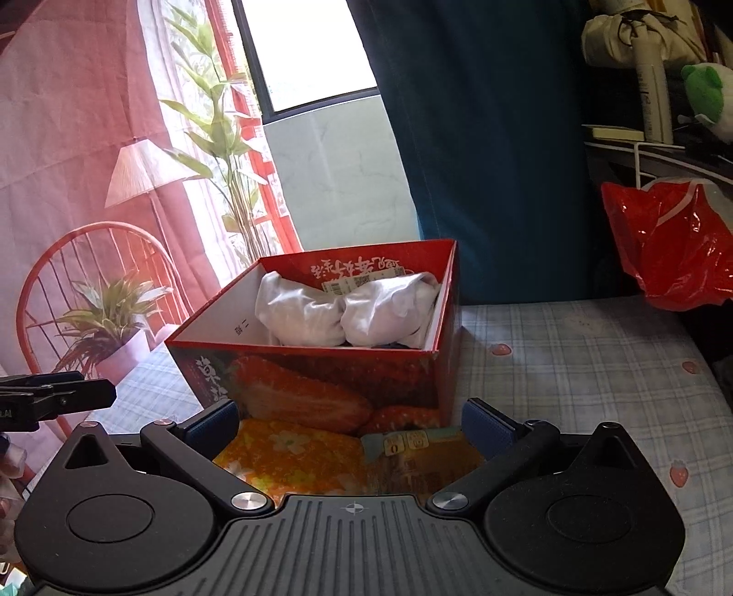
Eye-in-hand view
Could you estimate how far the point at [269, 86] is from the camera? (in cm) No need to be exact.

roughly 177 centimetres

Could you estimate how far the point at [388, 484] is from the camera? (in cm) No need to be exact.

roughly 25 centimetres

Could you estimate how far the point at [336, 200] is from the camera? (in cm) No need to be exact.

roughly 202 centimetres

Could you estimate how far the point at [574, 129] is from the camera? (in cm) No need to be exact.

roughly 31 centimetres

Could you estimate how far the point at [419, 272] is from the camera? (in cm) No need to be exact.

roughly 42 centimetres

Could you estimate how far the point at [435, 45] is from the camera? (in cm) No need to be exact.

roughly 33 centimetres

